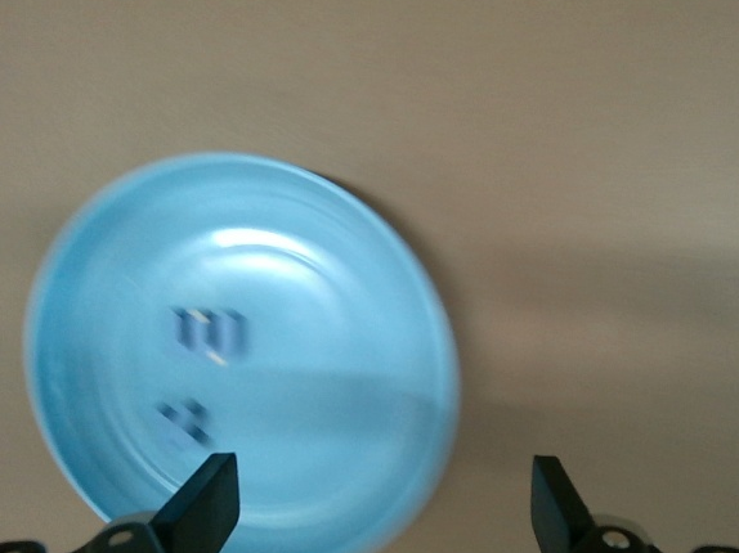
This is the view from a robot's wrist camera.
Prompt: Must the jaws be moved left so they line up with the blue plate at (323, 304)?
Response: yes

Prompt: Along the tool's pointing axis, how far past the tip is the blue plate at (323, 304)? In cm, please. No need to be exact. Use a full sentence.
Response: Projected onto the approach axis, the distance from the fingertips to the blue plate at (323, 304) comes to 8 cm.

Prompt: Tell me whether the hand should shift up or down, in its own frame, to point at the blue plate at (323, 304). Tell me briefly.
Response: Shift up.

